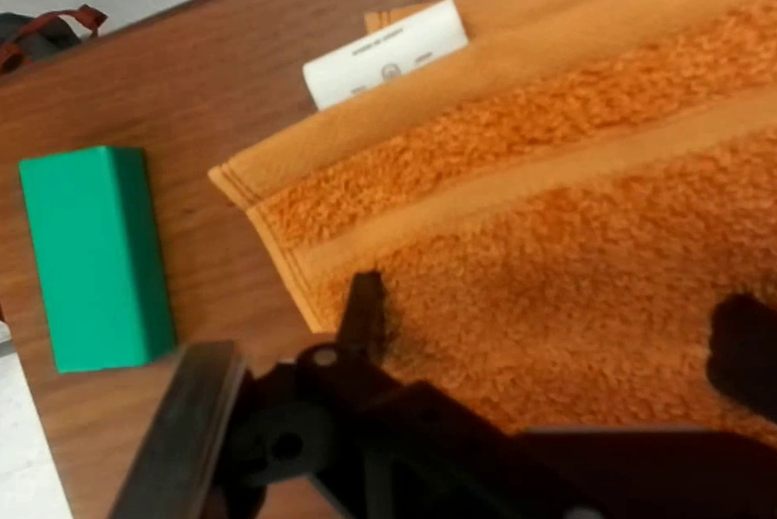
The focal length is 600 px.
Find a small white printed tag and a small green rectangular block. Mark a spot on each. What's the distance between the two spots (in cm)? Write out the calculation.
Small white printed tag: pixel (385, 53), depth ~ 15.5 cm
Small green rectangular block: pixel (93, 257), depth ~ 16.8 cm
Difference across the image ~ 9.8 cm
Depth difference = 16.8 - 15.5 = 1.3 cm
Distance = sqrt(difference across the image**2 + depth difference**2) = sqrt(9.8**2 + 1.3**2) = 9.9 cm
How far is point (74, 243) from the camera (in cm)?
16.8
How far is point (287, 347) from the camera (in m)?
0.17
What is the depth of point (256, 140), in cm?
17.0
